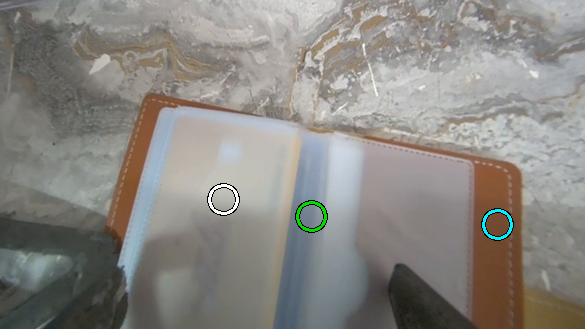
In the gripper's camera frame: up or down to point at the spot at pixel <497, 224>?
Up
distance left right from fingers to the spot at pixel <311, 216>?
0.02 m to the right
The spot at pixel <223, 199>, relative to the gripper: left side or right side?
Left
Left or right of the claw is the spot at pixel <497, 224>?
Right
